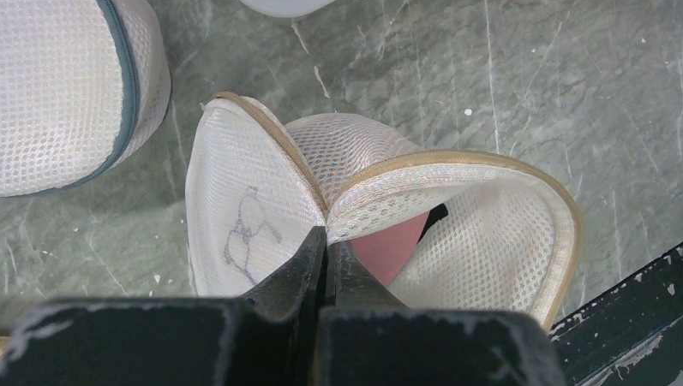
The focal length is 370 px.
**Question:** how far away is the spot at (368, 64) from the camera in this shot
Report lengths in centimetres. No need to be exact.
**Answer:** 33 centimetres.

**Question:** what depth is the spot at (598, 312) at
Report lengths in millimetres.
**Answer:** 363 millimetres.

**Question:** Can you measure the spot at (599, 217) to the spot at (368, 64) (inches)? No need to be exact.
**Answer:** 11 inches.

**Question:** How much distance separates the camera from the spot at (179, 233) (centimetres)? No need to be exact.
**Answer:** 30 centimetres.

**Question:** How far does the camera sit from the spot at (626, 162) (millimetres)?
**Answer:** 376 millimetres.

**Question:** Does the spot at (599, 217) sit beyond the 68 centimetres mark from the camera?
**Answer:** No.

